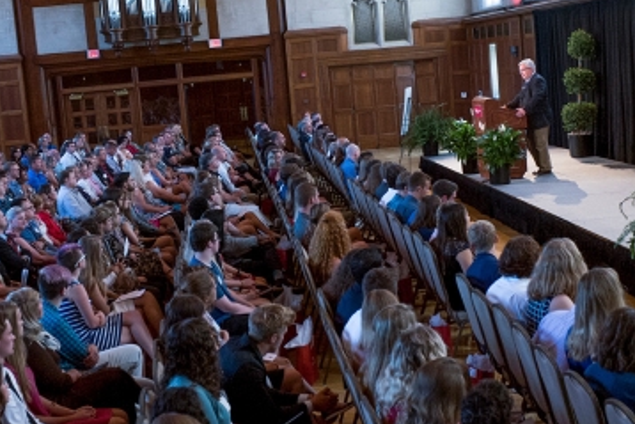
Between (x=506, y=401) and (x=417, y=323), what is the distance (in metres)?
1.09

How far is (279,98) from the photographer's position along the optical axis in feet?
68.9

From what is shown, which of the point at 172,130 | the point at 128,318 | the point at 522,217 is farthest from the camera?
the point at 172,130

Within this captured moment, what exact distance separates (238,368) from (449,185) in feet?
14.6

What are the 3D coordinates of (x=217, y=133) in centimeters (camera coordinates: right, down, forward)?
(-156, -121, 1593)

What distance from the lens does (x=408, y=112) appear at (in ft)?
64.1

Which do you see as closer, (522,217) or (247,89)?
(522,217)

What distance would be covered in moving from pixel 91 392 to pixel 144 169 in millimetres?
8054

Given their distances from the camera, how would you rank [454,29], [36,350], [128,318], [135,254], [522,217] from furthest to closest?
[454,29]
[522,217]
[135,254]
[128,318]
[36,350]

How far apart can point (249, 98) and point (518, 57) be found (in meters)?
7.50

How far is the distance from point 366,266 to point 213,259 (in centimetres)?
164

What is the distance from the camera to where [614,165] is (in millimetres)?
13429

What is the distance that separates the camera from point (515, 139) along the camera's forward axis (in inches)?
487

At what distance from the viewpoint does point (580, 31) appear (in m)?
14.2

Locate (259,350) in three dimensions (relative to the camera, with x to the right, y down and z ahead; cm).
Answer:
(-26, 63, 469)

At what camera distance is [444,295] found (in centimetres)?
656

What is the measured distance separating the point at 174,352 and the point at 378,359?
33.8 inches

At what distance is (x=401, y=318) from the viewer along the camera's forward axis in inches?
167

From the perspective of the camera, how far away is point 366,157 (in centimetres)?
1112

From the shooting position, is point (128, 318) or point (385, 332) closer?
point (385, 332)

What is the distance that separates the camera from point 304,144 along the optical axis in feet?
54.7

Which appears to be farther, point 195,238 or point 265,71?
point 265,71

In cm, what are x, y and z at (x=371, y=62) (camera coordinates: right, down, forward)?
(111, -305, 2094)
